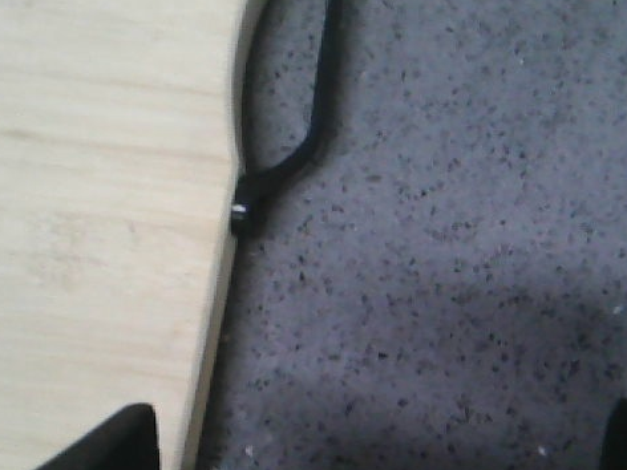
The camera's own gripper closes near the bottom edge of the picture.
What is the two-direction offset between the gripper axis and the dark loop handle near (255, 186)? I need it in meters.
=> left 0.036 m, then up 0.031 m
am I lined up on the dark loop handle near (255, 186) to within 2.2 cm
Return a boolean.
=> false
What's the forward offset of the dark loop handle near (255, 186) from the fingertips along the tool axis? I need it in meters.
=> 0.075 m
